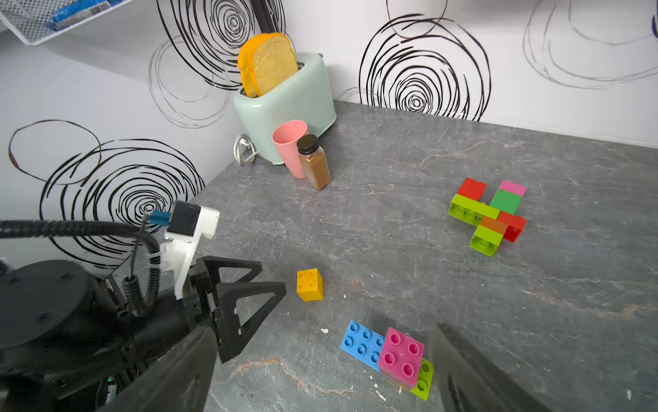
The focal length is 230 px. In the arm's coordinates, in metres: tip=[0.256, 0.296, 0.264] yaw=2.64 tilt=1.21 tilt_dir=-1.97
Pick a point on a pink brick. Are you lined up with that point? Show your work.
Pink brick: at (401, 358)
Where the gripper would land, going straight down: (379, 397)
Error right in the image ≈ 0.031 m
Error up in the image ≈ 0.016 m
Image right, in the arm's axes = (cos(yaw), sin(yaw)) = (cos(2.64), sin(2.64)) = (-0.877, 0.481)
Image up, in the arm's axes = (-sin(yaw), cos(yaw)) = (-0.481, -0.877)
Move = error right × image right + error up × image up = 0.031 × (-0.877, 0.481) + 0.016 × (-0.481, -0.877) = (-0.035, 0.001) m
New position = tip + move = (0.256, 0.296) + (-0.035, 0.001) = (0.221, 0.297) m
Length of the move = √((-0.035)² + 0.001²) = 0.035 m
Lined up (within 0.02 m)? 0.035 ≥ 0.02, so no
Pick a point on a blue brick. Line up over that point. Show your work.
Blue brick: at (362, 344)
Where the gripper would land, going straight down: (379, 397)
Error right in the image ≈ -0.008 m
Error up in the image ≈ 0.040 m
Image right, in the arm's axes = (cos(yaw), sin(yaw)) = (cos(2.64), sin(2.64)) = (-0.877, 0.481)
Image up, in the arm's axes = (-sin(yaw), cos(yaw)) = (-0.481, -0.877)
Move = error right × image right + error up × image up = -0.008 × (-0.877, 0.481) + 0.040 × (-0.481, -0.877) = (-0.012, -0.039) m
New position = tip + move = (0.256, 0.296) + (-0.012, -0.039) = (0.244, 0.257) m
Length of the move = √((-0.012)² + (-0.039)²) = 0.041 m
Lined up before the move (within 0.02 m)? 0.041 ≥ 0.02, so no
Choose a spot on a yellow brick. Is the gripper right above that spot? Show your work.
Yellow brick: at (309, 279)
Where the gripper would land, going straight down: (379, 397)
Error right in the image ≈ -0.080 m
Error up in the image ≈ 0.129 m
Image right, in the arm's axes = (cos(yaw), sin(yaw)) = (cos(2.64), sin(2.64)) = (-0.877, 0.481)
Image up, in the arm's axes = (-sin(yaw), cos(yaw)) = (-0.481, -0.877)
Move = error right × image right + error up × image up = -0.080 × (-0.877, 0.481) + 0.129 × (-0.481, -0.877) = (0.008, -0.152) m
New position = tip + move = (0.256, 0.296) + (0.008, -0.152) = (0.264, 0.144) m
Length of the move = √(0.008² + (-0.152)²) = 0.152 m
Lined up (within 0.02 m)? 0.152 ≥ 0.02, so no
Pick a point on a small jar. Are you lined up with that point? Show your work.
Small jar: at (312, 153)
Where the gripper would land, going straight down: (379, 397)
Error right in the image ≈ -0.064 m
Error up in the image ≈ 0.335 m
Image right, in the arm's axes = (cos(yaw), sin(yaw)) = (cos(2.64), sin(2.64)) = (-0.877, 0.481)
Image up, in the arm's axes = (-sin(yaw), cos(yaw)) = (-0.481, -0.877)
Move = error right × image right + error up × image up = -0.064 × (-0.877, 0.481) + 0.335 × (-0.481, -0.877) = (-0.105, -0.325) m
New position = tip + move = (0.256, 0.296) + (-0.105, -0.325) = (0.151, -0.029) m
Length of the move = √((-0.105)² + (-0.325)²) = 0.342 m
Lined up (within 0.02 m)? 0.342 ≥ 0.02, so no
